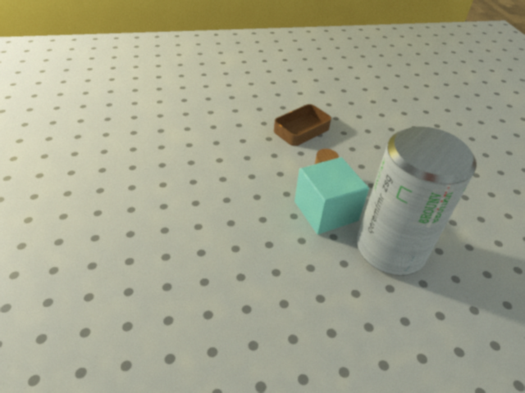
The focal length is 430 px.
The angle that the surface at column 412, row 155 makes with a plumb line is 90°.
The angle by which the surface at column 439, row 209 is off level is 90°.
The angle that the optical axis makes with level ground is 45°.
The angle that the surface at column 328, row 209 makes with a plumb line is 0°.
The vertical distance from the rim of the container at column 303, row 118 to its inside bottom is 1.5 centimeters.
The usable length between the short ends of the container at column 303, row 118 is 6.2 centimeters.
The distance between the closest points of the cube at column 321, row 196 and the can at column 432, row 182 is 0.9 centimeters.
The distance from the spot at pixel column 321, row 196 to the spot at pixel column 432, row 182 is 10.8 centimeters.
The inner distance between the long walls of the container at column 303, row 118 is 3.9 centimeters.
